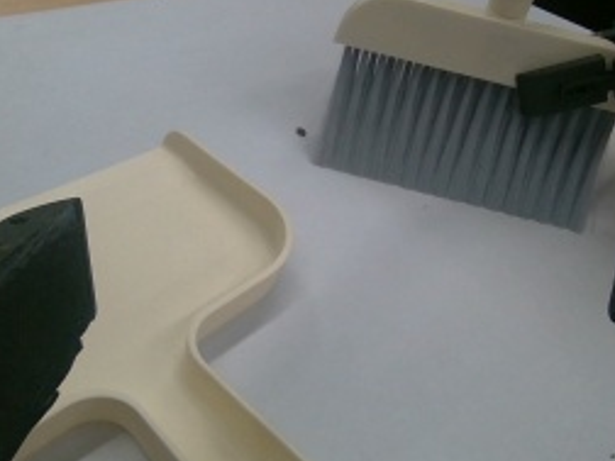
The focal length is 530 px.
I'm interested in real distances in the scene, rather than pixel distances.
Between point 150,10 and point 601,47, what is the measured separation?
30.6 centimetres

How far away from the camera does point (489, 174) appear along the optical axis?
0.29m

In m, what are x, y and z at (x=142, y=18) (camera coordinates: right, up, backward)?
(-0.121, 0.157, -0.380)

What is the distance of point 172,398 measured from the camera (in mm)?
171

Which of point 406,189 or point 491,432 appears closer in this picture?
point 491,432

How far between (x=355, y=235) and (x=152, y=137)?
0.387ft

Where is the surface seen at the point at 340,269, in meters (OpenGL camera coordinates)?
(0.014, -0.017, -0.233)

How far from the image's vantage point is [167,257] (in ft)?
0.70

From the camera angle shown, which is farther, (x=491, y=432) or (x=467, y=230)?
(x=467, y=230)

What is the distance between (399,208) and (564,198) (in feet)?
0.30

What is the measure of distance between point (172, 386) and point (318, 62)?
0.906 feet

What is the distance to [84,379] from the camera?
16.9cm

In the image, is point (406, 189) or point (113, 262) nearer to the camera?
point (113, 262)

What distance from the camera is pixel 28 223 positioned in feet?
0.26

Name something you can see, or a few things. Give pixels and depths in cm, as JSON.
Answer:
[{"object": "dustpan", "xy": [169, 269], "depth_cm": 21.0}]

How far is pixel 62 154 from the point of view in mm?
250

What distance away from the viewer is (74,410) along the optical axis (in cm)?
15.1

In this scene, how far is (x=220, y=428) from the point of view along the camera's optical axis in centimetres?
16.5
